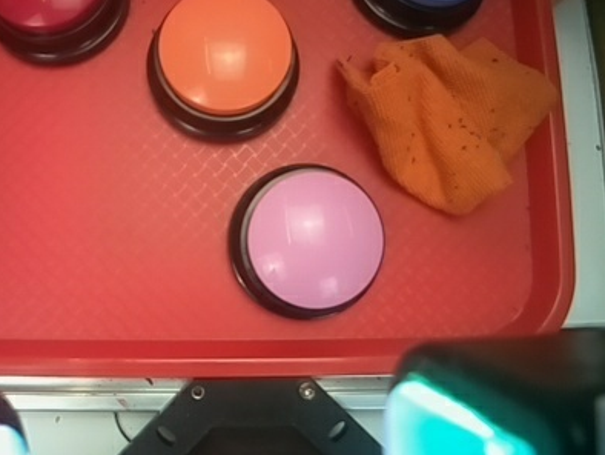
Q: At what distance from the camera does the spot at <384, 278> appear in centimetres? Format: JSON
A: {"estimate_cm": 31.1}
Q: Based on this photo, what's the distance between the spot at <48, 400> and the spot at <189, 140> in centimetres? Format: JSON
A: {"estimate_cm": 17.2}
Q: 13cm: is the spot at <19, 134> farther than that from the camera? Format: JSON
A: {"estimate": true}
